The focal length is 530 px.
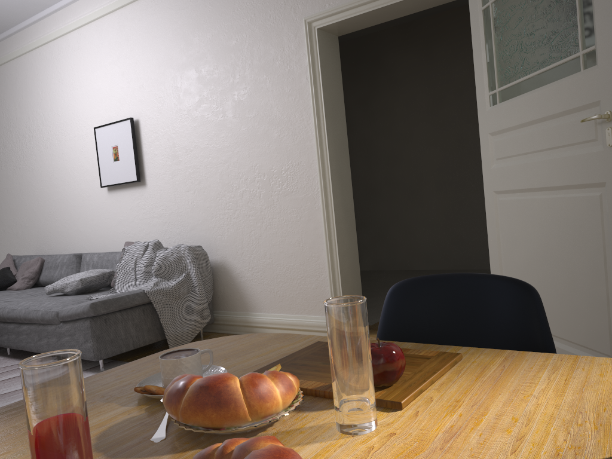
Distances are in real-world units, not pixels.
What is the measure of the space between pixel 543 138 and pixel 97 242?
4.40 metres

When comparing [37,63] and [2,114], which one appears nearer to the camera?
[37,63]

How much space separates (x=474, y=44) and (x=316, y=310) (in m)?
2.06

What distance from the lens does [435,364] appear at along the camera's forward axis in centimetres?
74

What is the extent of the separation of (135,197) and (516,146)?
3.53 meters

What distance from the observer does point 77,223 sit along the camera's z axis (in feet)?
17.9

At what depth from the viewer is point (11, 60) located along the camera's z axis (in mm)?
5892

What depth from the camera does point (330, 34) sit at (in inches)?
148

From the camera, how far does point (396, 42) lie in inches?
272

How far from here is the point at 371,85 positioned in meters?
7.18

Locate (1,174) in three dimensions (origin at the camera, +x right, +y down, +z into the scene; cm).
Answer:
(-386, -66, 627)

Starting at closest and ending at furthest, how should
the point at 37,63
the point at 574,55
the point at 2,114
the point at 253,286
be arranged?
the point at 574,55 < the point at 253,286 < the point at 37,63 < the point at 2,114

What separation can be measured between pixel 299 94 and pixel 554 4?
188 centimetres

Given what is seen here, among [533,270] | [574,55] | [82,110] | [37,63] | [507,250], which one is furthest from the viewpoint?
[37,63]

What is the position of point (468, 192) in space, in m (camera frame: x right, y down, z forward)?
(1.75, -0.46, 6.57)

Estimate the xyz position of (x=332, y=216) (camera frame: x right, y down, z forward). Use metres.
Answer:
(0.04, -0.09, 3.68)

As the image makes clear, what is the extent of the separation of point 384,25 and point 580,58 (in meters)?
5.10

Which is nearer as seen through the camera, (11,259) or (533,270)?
(533,270)

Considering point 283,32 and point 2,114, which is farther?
point 2,114

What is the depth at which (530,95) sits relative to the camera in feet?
8.16

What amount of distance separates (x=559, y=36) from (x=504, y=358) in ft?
6.42

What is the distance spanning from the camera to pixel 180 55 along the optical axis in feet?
14.4

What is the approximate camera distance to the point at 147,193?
4.79 m
